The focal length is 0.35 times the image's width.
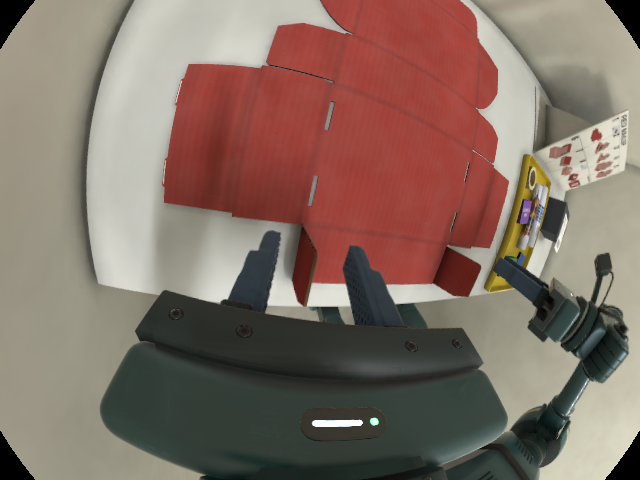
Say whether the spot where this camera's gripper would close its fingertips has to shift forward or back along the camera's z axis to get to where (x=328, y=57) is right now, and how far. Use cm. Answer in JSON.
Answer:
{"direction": "forward", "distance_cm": 3.1}

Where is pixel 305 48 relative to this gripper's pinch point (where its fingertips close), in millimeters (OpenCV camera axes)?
(-10, -207, 21)

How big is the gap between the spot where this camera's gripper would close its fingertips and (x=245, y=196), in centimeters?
10.8

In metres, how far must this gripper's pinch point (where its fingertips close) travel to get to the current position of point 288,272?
0.119

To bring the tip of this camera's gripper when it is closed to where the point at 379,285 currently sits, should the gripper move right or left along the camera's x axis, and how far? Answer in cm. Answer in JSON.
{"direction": "right", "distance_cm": 3.6}

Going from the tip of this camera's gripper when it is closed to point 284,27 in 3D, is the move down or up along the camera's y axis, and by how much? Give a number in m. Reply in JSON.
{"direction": "up", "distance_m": 0.230}

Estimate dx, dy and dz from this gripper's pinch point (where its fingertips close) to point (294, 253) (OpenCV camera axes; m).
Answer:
(-0.025, 0.008, 0.104)

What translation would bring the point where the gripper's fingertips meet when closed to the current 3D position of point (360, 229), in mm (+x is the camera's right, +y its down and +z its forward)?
(53, -20, 114)

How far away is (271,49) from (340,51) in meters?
0.075

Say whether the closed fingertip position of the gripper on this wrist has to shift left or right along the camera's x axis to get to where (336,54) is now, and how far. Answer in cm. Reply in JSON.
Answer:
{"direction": "right", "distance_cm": 2.2}

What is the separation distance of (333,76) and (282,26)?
0.082 metres

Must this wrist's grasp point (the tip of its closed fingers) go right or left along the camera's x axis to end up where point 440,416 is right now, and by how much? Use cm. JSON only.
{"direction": "right", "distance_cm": 3.5}

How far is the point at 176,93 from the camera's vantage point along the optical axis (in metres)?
0.158

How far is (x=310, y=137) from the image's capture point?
0.696 ft

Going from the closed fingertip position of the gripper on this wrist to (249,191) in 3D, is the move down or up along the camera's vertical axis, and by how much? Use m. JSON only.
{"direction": "up", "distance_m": 0.056}

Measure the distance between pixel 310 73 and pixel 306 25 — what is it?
0.209 feet

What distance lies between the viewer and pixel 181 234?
0.210m

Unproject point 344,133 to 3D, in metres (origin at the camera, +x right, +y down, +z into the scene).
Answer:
(0.026, -0.113, 0.220)

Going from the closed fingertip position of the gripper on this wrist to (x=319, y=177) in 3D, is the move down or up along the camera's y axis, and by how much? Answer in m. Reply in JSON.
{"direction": "up", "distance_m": 0.073}

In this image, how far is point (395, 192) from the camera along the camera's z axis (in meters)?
0.262
